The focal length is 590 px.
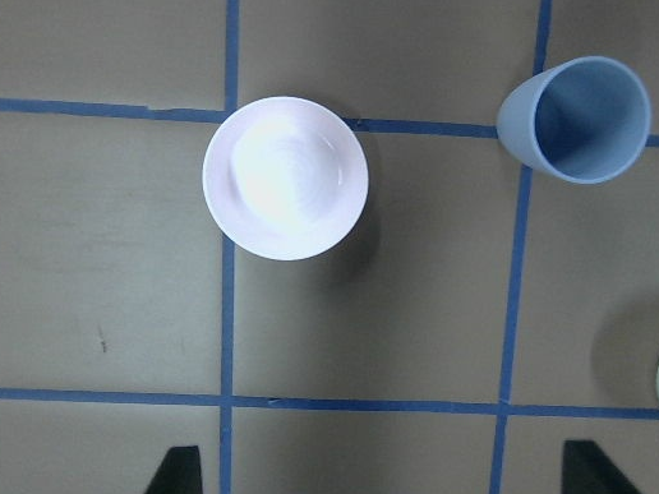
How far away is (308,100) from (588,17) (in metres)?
0.224

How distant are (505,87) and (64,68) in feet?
1.113

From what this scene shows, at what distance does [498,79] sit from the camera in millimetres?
460

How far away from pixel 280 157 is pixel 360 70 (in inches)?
3.60

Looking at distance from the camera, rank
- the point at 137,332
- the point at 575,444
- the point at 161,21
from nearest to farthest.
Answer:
the point at 575,444 < the point at 161,21 < the point at 137,332

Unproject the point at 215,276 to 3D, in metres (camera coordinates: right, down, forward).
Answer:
(-0.093, 0.024, 0.483)

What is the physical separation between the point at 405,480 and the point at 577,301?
0.700 feet

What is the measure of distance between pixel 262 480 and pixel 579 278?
319mm

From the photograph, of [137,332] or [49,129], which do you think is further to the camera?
[137,332]

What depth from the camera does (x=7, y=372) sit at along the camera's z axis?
49.3cm

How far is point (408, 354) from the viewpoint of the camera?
1.635ft

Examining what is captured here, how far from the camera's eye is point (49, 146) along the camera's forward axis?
461mm

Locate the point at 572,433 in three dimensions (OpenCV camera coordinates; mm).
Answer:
(211, 162, 515)

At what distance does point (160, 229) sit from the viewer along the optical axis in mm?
475

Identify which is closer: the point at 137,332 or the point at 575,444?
the point at 575,444

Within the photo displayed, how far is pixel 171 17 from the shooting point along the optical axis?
17.57 inches

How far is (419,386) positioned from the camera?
50.3cm

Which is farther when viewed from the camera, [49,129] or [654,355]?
[654,355]

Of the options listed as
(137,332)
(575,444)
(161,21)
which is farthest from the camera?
(137,332)

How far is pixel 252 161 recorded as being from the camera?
46.6 cm

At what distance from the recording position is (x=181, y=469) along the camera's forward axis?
0.432 feet

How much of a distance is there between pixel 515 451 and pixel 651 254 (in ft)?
0.666

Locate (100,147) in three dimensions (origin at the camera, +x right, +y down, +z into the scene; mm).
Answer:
(-179, -78, 462)
